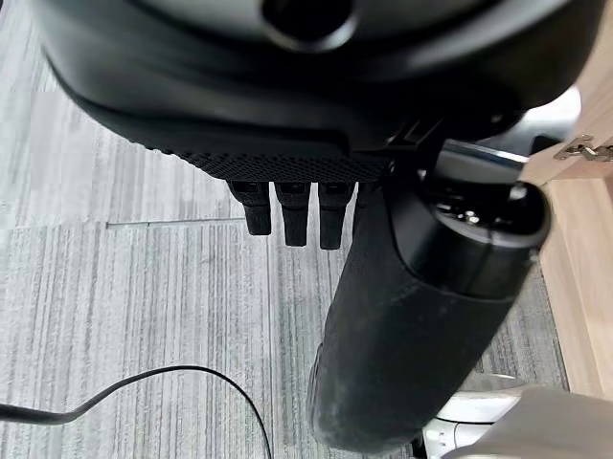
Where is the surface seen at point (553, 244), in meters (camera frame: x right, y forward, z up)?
(0.400, 0.493, -0.007)

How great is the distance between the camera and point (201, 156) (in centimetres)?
7.4

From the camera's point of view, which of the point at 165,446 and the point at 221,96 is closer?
the point at 221,96

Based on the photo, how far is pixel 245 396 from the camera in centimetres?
45.5

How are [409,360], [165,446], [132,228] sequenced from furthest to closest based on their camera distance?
[132,228], [165,446], [409,360]

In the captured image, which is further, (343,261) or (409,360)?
(343,261)

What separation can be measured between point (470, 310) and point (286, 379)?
45.6 centimetres

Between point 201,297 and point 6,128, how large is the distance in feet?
1.80

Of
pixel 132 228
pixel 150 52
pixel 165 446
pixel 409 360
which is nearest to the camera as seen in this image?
pixel 150 52

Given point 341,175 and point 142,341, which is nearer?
point 341,175

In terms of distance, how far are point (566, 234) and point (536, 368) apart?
8.76 inches

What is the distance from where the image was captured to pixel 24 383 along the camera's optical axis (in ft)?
1.51

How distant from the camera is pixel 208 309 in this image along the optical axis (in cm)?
49.0

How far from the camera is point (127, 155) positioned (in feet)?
1.86

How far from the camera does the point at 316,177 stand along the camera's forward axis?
0.08 metres

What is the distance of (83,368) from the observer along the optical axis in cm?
46.8

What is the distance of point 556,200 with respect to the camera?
19.09 inches

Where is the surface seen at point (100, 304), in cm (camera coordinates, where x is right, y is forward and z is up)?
(-37.3, 49.2, -11.0)

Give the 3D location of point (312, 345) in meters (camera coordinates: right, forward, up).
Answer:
(-0.011, 0.474, -0.173)

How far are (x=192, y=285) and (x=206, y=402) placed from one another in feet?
0.61

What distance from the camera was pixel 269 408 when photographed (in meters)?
0.45

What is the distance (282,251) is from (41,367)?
43.4 centimetres

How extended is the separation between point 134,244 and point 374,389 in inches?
21.97
